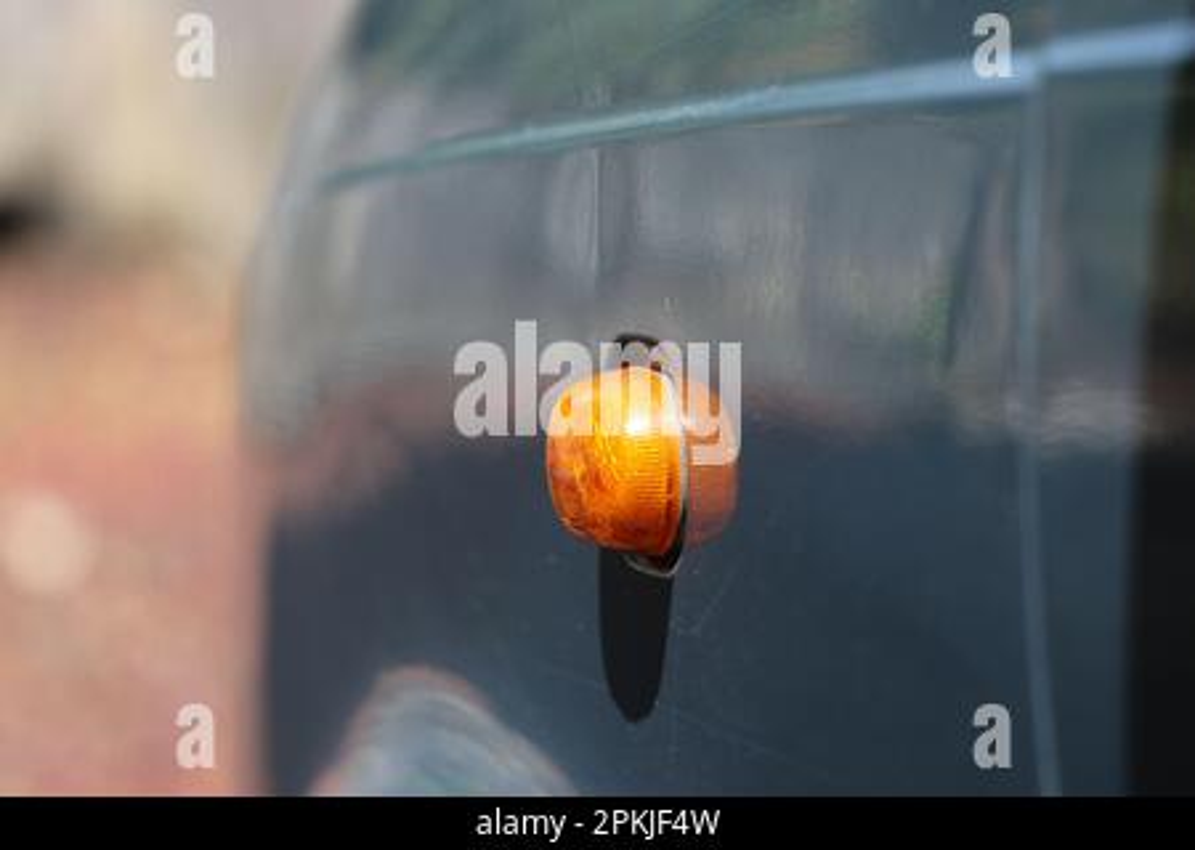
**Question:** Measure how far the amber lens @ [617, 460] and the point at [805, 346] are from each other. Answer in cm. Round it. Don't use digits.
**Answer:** Seven centimetres.

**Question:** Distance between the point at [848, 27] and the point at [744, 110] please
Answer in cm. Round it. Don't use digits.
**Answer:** Six centimetres.

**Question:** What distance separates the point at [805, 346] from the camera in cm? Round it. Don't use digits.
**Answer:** Eighty-three centimetres.

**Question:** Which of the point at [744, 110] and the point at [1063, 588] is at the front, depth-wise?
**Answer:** The point at [1063, 588].

